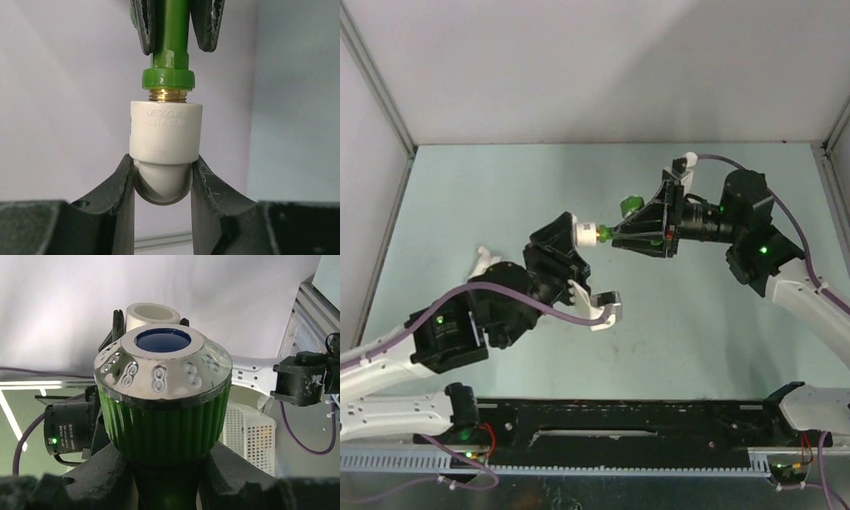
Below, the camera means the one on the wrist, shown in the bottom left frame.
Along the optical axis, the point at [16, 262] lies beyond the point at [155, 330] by fifty-eight centimetres.
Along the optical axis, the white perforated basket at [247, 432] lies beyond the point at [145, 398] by seventy-eight centimetres.
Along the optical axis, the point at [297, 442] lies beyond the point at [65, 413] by forty-four centimetres.
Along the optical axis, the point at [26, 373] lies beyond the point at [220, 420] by seventy-nine centimetres.
